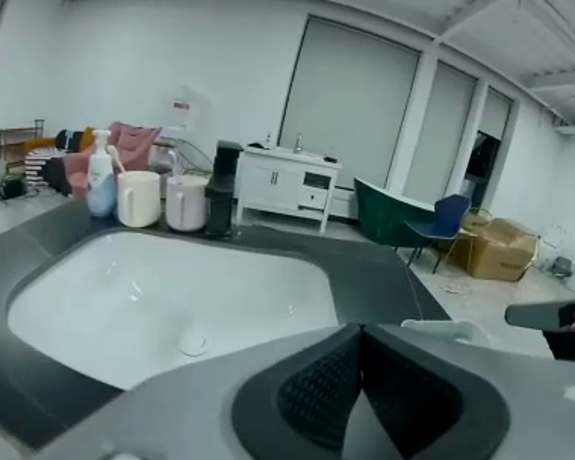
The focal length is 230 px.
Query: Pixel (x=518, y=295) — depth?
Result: 1.62 m
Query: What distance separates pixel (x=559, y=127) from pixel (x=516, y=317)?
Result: 5.25 m
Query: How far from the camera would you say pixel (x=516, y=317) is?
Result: 0.15 m
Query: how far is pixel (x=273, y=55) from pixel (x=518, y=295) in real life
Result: 4.08 m
